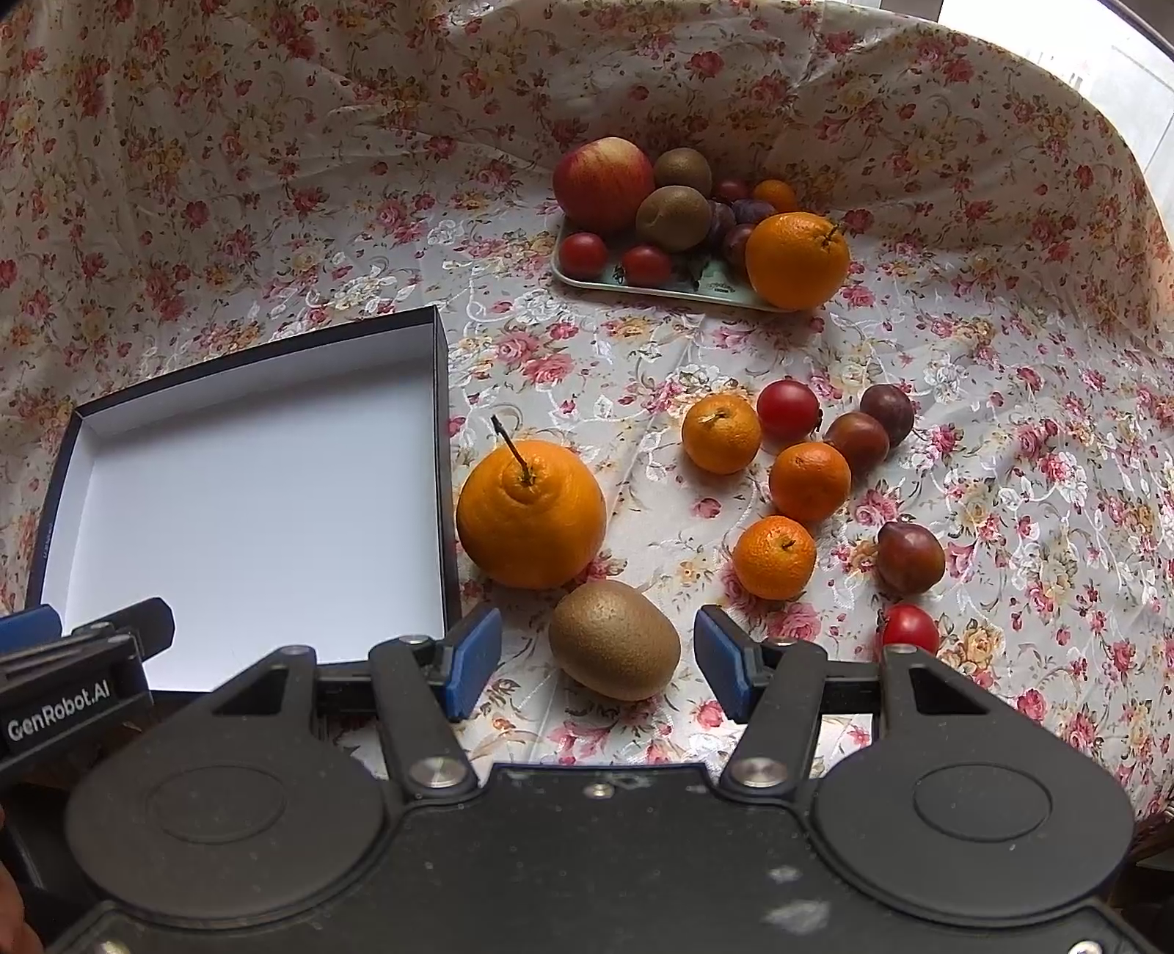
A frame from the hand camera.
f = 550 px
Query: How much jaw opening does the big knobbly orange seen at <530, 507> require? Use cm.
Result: That'd be about 6.5cm.
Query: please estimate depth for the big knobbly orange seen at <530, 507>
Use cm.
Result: 21.5cm from the camera.
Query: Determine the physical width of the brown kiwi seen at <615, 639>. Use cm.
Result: Somewhere near 5.6cm.
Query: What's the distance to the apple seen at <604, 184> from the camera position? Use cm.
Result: 33.2cm or so.
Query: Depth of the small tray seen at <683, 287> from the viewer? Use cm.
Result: I'd say 35.9cm.
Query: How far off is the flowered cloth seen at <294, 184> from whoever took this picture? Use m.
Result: The flowered cloth seen at <294, 184> sits about 0.360m away.
